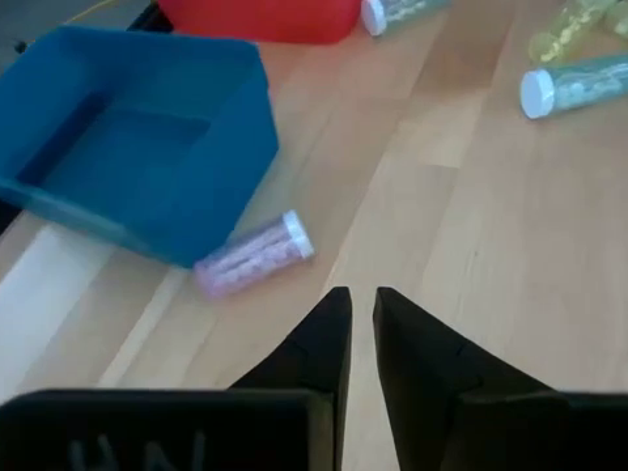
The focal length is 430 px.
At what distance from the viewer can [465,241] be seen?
0.221 m

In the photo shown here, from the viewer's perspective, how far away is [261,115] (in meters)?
0.248

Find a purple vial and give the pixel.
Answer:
[253, 253]

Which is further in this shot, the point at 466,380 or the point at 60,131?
the point at 60,131

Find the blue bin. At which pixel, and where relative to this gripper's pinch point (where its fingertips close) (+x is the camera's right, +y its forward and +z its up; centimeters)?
(109,144), offset (-16.8, 21.5, 8.9)

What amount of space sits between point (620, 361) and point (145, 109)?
0.344m

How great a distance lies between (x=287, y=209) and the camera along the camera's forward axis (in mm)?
258

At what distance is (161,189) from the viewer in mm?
289

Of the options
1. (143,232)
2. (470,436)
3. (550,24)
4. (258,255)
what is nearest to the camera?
(470,436)

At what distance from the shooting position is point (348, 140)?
0.277 metres

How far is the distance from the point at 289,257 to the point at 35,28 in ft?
10.190

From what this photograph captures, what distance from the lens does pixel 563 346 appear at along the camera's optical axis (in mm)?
183

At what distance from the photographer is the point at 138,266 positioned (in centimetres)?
26.1

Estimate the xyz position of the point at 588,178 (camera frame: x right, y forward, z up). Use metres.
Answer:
(0.147, 0.223, 0.031)

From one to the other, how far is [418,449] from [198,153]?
168 mm

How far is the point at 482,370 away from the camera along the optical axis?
65mm

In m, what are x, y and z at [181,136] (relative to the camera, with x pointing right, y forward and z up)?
(-0.097, 0.314, 0.073)
